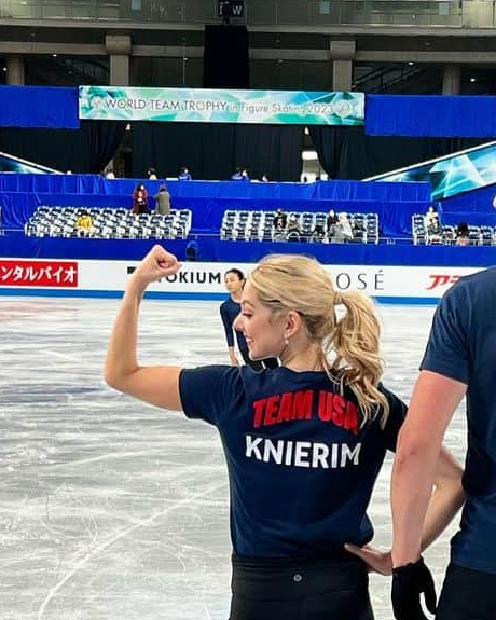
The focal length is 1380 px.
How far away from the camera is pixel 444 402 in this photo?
2804 millimetres

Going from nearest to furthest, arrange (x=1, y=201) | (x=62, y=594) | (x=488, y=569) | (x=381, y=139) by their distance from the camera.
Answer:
1. (x=488, y=569)
2. (x=62, y=594)
3. (x=1, y=201)
4. (x=381, y=139)

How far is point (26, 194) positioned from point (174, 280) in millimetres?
8071

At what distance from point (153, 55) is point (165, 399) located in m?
47.0

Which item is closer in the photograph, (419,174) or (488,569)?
(488,569)

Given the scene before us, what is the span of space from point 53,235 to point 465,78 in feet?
76.5

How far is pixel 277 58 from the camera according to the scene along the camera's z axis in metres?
50.0

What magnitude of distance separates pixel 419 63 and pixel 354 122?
783 centimetres

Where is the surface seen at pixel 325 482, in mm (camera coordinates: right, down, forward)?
(166, 373, 2968)

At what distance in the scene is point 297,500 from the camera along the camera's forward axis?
2960 mm

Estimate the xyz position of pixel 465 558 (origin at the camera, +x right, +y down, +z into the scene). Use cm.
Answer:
(45, 51, 281)

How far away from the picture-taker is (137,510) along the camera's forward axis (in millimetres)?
8413

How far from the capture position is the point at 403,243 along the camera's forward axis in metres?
32.2

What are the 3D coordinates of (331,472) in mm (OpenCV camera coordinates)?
(181, 353, 2974)

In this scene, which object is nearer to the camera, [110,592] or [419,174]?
[110,592]

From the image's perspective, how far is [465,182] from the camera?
3871 cm

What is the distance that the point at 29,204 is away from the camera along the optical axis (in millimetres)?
37568

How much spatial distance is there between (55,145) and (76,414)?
37038 mm

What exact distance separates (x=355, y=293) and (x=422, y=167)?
36879 millimetres

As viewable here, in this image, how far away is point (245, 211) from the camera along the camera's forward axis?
3671cm

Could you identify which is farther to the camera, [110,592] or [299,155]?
[299,155]

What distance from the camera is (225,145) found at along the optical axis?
154 ft

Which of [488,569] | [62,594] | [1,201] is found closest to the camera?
[488,569]
